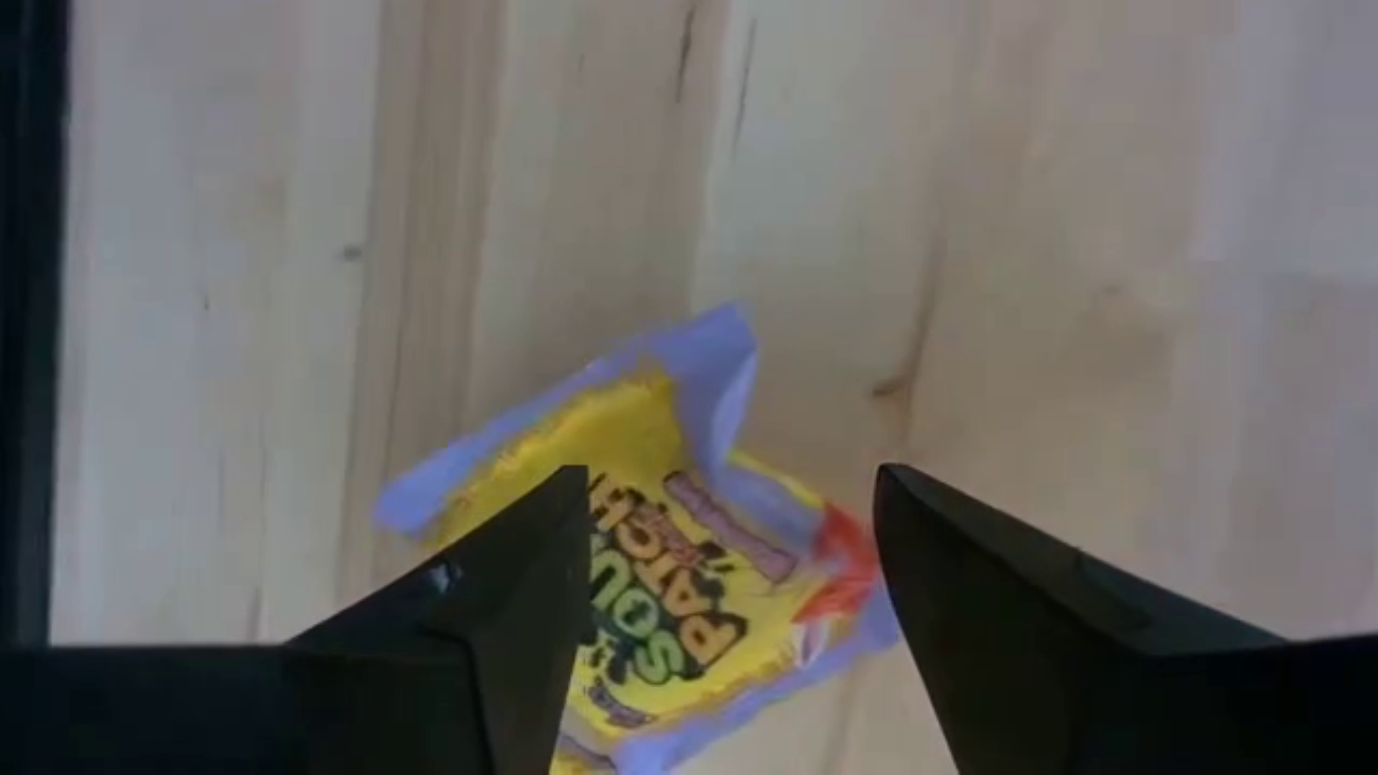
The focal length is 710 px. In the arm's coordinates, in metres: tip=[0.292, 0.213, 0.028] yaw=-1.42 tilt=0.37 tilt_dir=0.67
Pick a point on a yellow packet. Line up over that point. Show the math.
Yellow packet: pixel (644, 582)
Spot straight below the gripper: (761, 488)
Gap right in the picture ~ -0.020 m
Gap up in the picture ~ -0.016 m
Picture right, in the arm's axes = (cos(yaw), sin(yaw)) = (cos(-1.42), sin(-1.42)) = (0.150, -0.989)
Picture up, in the arm's axes = (-sin(yaw), cos(yaw)) = (0.989, 0.150)
Move = gap right * picture right + gap up * picture up = -0.020 * (0.150, -0.989) + (-0.016) * (0.989, 0.150) = (-0.019, 0.017) m
New position = tip + move = (0.292, 0.213) + (-0.019, 0.017) = (0.273, 0.230) m
Distance to move = sqrt((-0.019)**2 + 0.017**2) = 0.025 m
Lined up to begin with (within 0.02 m)? 0.025 >= 0.02, so no
